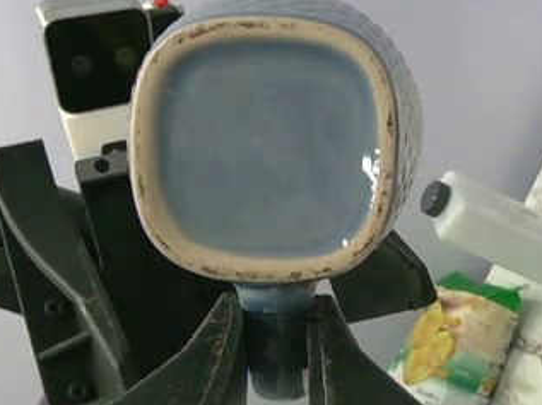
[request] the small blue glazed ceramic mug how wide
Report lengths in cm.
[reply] Best guess: 4.5 centimeters.
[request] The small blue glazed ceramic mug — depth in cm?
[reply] Estimated at 10.3 centimeters.
